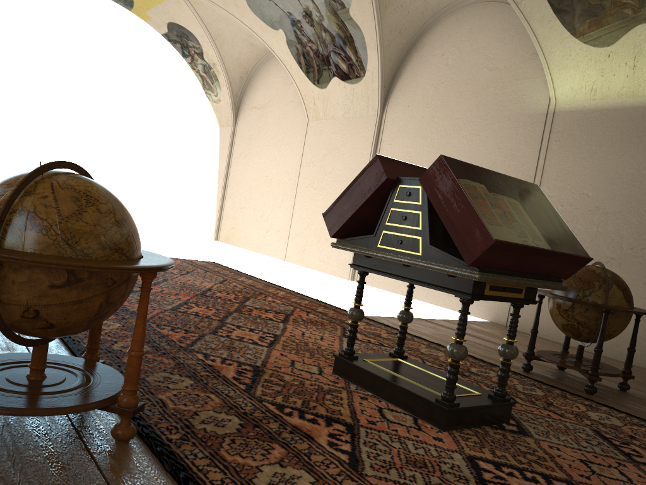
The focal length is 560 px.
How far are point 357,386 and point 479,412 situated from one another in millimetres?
1038

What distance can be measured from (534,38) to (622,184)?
3095 mm

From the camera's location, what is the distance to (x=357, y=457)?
3291 millimetres

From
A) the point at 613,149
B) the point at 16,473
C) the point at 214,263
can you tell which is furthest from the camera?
the point at 214,263

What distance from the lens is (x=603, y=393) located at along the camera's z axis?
6226mm

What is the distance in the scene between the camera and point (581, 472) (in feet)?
12.1

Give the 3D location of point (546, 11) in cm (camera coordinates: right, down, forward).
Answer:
(383, -415, 961)

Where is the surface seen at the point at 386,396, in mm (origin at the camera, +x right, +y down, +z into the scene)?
(507, 1145, 4476)

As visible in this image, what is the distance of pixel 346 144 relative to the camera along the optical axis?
14.8 metres

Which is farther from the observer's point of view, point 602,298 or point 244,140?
point 244,140

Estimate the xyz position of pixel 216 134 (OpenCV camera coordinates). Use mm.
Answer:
(-4055, -4527, 21209)

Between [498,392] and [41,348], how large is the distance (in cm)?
328

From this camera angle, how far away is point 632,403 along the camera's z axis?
601 centimetres

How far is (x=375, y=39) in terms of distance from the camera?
12.9 metres

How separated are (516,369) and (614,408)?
1349 millimetres

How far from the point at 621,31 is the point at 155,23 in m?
15.3

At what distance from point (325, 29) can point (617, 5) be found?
7.13 meters

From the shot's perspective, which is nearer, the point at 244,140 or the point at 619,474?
the point at 619,474

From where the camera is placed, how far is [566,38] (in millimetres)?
9577

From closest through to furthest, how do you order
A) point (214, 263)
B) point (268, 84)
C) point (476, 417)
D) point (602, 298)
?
point (476, 417) → point (602, 298) → point (214, 263) → point (268, 84)

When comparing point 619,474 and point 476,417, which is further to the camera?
point 476,417

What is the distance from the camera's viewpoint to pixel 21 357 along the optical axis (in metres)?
3.39

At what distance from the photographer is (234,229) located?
19473mm
